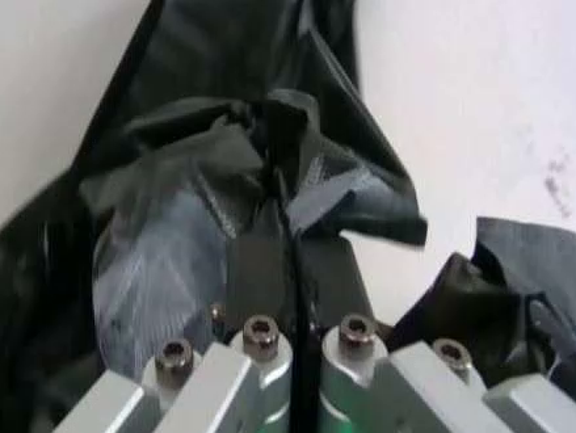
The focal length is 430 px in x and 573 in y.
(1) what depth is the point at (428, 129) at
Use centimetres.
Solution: 59.0
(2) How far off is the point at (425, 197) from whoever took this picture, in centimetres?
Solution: 62.7
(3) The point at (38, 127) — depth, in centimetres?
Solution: 39.8
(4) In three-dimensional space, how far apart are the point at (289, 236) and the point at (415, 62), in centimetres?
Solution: 45.9
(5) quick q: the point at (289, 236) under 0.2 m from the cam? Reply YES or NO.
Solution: YES.
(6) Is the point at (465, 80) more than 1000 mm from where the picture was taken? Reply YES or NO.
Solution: NO.
